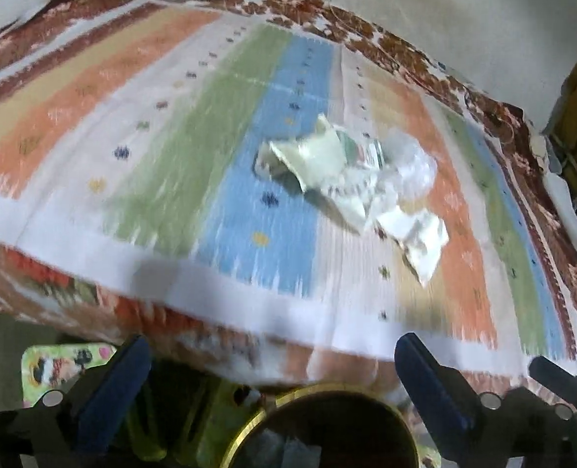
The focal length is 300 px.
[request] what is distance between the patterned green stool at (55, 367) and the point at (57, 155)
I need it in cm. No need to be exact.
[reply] approx. 38 cm
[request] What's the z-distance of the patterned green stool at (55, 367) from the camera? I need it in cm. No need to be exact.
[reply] approx. 39 cm
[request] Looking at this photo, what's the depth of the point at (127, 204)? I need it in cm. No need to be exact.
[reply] approx. 28 cm
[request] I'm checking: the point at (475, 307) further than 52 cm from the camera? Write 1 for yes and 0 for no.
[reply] 0
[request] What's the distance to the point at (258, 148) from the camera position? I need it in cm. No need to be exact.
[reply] approx. 40 cm
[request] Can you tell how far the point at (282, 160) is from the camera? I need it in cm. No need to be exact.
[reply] approx. 32 cm
